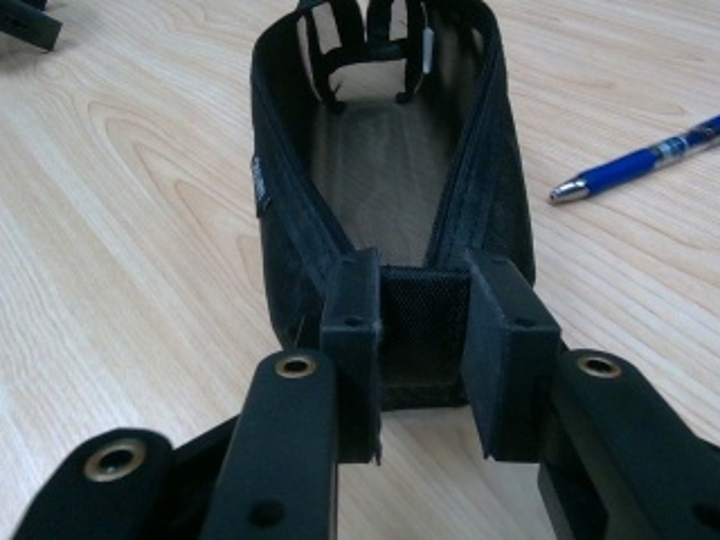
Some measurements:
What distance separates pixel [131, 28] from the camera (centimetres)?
39.0
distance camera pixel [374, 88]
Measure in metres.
0.267
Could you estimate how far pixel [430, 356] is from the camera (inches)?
3.9
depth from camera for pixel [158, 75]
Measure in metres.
0.332
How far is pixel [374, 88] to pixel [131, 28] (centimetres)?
24.5
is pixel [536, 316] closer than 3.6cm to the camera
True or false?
False
